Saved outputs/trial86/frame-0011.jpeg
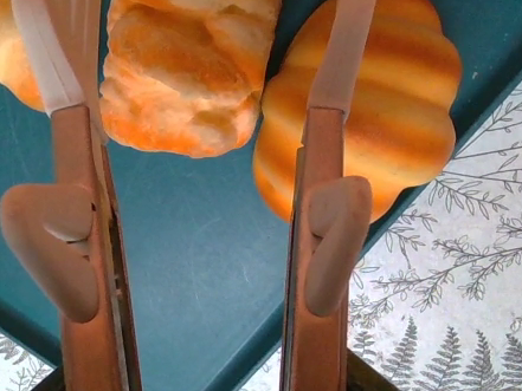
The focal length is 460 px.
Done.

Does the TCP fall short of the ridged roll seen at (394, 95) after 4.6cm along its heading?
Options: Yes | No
Yes

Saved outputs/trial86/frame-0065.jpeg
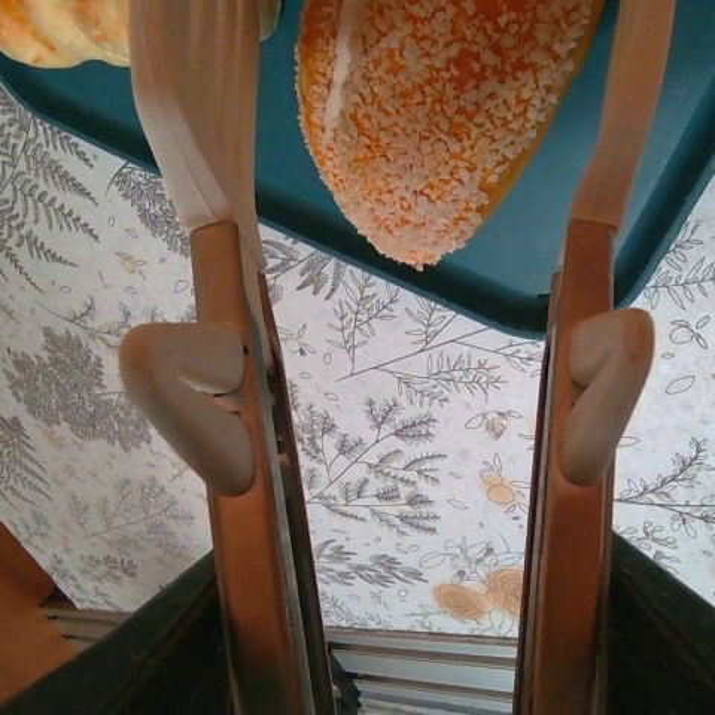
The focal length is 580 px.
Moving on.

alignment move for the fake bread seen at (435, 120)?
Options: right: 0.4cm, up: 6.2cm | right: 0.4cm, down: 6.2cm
right: 0.4cm, up: 6.2cm

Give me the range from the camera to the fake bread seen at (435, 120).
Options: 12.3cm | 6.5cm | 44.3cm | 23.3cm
12.3cm

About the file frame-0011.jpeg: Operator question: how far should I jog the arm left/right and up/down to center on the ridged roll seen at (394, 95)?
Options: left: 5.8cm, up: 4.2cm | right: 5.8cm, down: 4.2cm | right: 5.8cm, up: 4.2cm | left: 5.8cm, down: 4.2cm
right: 5.8cm, up: 4.2cm

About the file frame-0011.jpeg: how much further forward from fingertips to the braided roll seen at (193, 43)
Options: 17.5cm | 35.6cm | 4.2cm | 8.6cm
8.6cm

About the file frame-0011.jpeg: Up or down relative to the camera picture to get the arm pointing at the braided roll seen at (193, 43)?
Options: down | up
up

